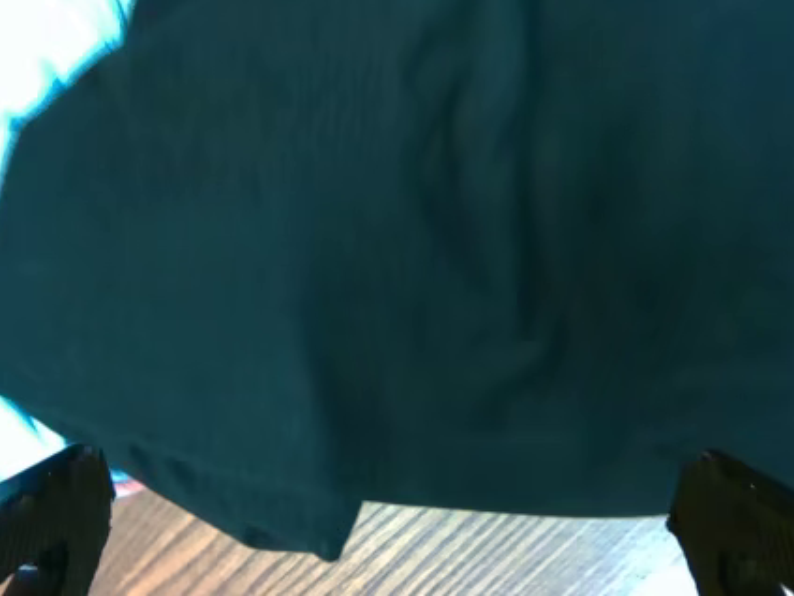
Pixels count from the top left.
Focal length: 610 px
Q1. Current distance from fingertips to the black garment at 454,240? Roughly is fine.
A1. Looks like 8 centimeters.

